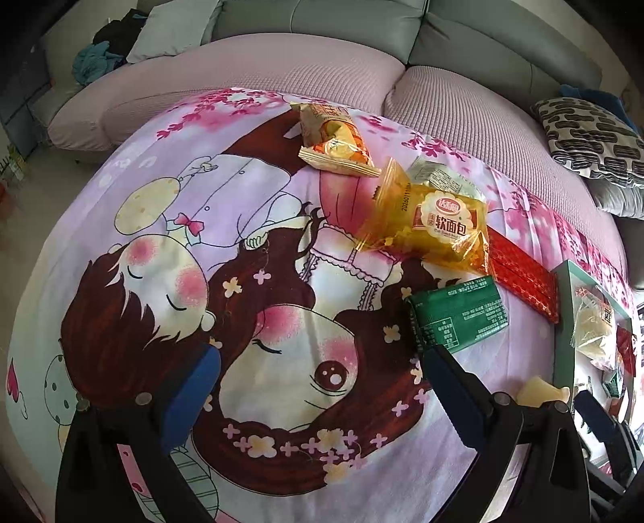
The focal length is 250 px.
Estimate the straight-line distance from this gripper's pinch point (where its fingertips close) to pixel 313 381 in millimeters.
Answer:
28

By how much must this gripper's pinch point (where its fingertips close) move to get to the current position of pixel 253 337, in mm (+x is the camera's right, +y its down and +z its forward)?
(-41, 2, 14)

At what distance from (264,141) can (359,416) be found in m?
0.239

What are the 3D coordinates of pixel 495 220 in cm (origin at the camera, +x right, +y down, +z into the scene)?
(17.9, -5.9, 20.4)

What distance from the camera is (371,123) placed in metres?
0.248

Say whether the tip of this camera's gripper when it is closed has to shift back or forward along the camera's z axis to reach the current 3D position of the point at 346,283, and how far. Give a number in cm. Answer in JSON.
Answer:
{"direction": "forward", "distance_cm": 3.3}

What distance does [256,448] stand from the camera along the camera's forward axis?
0.116 m

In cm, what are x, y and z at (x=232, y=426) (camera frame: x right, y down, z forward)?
(-5.2, 8.8, 12.0)

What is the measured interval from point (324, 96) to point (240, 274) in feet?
1.051

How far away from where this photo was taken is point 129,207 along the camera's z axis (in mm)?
163

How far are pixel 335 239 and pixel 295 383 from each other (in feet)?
0.326

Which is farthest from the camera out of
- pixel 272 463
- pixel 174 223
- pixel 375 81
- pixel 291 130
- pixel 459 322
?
pixel 375 81

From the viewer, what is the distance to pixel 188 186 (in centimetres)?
17.5

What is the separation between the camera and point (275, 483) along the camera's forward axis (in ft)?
0.349

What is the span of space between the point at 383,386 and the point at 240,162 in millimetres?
205

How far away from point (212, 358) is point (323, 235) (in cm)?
11.2

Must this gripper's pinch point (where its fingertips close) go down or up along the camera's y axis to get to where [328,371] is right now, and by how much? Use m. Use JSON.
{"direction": "down", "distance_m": 0.022}

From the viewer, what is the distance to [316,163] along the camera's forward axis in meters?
0.176

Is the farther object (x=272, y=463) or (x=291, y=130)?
(x=291, y=130)

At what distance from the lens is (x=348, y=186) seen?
192 millimetres

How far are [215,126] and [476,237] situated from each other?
0.904 ft

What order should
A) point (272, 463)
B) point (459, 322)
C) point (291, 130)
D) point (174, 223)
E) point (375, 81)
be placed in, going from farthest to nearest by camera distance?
point (375, 81) > point (291, 130) > point (174, 223) > point (459, 322) > point (272, 463)

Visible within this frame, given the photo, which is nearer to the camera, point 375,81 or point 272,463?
point 272,463

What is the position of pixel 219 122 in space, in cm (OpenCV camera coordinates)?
(-11.6, -17.7, 22.4)

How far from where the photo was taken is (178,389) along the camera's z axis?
0.069m

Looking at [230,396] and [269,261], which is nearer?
[230,396]

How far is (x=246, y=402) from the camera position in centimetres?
12.8
